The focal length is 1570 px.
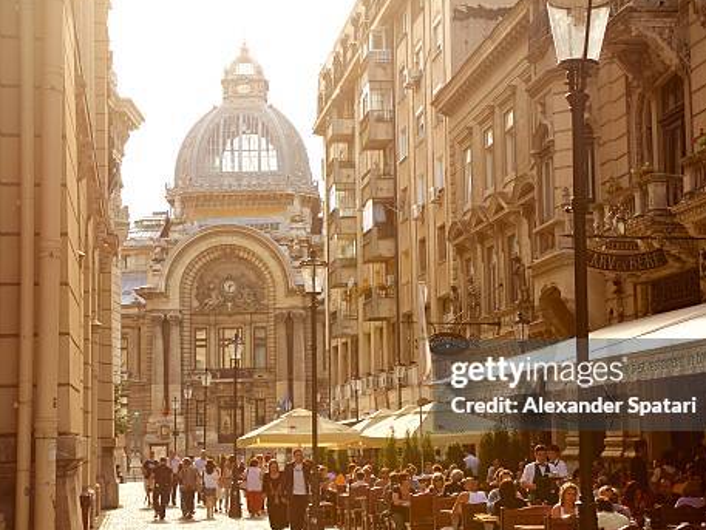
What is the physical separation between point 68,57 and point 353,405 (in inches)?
1782

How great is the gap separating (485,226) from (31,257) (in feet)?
78.6

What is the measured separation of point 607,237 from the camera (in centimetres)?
2377

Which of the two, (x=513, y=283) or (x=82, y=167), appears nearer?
(x=82, y=167)

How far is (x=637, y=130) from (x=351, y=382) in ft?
118

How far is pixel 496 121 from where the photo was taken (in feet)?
120

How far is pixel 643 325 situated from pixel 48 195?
9.92 meters

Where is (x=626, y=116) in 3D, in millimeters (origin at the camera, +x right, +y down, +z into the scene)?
(4645, -2519, 26728)

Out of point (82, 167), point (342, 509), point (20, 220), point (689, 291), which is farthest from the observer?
point (342, 509)

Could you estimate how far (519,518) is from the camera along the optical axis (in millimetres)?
18152

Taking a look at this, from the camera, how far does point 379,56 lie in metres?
54.7

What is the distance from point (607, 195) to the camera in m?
25.8

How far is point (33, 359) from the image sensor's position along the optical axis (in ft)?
46.6

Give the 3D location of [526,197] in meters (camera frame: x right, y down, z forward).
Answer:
(3.67, -1.44, 33.37)

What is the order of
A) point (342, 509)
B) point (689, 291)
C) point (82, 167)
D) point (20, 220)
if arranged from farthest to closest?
point (342, 509) → point (689, 291) → point (82, 167) → point (20, 220)

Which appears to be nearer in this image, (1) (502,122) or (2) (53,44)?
(2) (53,44)

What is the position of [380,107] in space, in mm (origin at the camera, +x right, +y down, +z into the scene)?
(975, -5525, 55151)

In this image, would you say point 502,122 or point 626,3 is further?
point 502,122

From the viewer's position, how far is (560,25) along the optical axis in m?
10.9

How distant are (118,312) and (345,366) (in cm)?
1465

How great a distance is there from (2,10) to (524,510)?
821cm

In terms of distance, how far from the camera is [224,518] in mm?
41958

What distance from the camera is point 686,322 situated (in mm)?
18508
